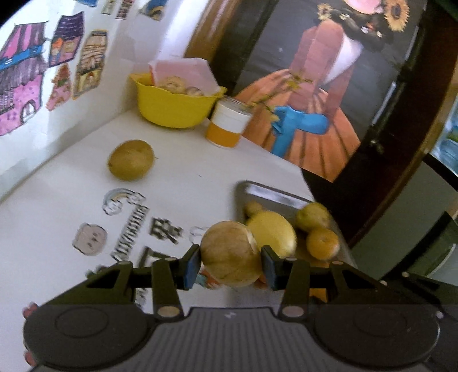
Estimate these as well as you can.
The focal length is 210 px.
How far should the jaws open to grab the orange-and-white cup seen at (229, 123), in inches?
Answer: I'd put it at 3.1 in.
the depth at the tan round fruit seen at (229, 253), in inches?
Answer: Approximately 5.2 in.
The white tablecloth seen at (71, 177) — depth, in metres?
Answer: Estimated at 0.221 m.
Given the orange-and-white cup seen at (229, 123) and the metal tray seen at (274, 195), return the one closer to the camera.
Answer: The closer one is the metal tray.
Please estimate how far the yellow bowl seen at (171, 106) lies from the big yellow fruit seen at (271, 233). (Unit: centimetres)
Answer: I'd say 31.1 cm.
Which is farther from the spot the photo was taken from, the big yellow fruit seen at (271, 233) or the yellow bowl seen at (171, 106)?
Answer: The yellow bowl.
